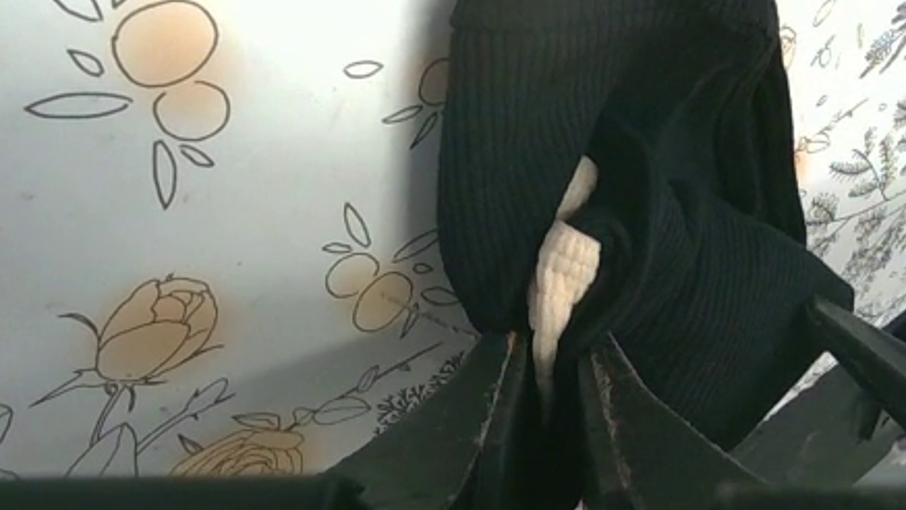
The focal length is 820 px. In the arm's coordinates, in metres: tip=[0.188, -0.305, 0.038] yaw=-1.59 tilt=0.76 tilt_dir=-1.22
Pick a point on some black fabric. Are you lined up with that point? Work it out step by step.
Black fabric: pixel (612, 42)
Going straight down, the gripper lands at: (479, 284)
Offset right in the picture: about 0.021 m
Offset up in the picture: about 0.049 m
Picture right, in the arm's axes = (cos(yaw), sin(yaw)) = (cos(-1.59), sin(-1.59)) = (-0.019, -1.000)
Picture up, in the arm's axes = (-sin(yaw), cos(yaw)) = (1.000, -0.019)
Move = offset right * picture right + offset up * picture up = 0.021 * (-0.019, -1.000) + 0.049 * (1.000, -0.019) = (0.049, -0.022) m
Target = tip + move = (0.188, -0.305) + (0.049, -0.022) = (0.237, -0.327) m
Length of the move = sqrt(0.049^2 + (-0.022)^2) = 0.054 m
Lined up (within 0.02 m)? 0.054 >= 0.02, so no
